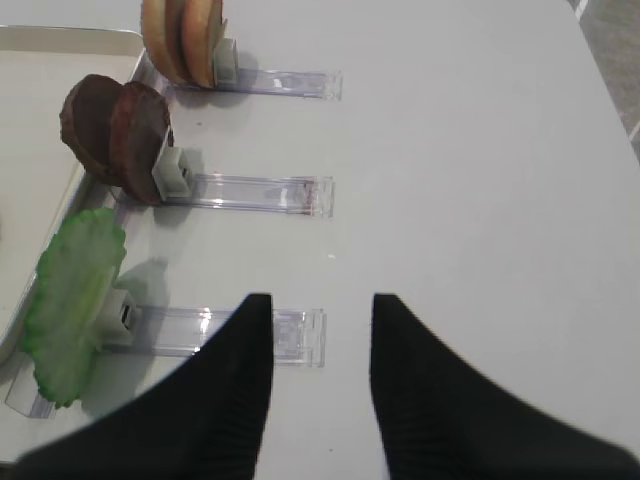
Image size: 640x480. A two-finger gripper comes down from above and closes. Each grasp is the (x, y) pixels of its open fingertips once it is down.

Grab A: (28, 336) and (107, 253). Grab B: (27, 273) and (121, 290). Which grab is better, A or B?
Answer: B

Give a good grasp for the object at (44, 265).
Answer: [[13, 311], [124, 275]]

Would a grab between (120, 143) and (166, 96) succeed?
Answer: No

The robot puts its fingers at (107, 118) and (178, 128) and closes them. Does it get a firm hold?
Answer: Yes

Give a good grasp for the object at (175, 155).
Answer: [[95, 143], [178, 129]]

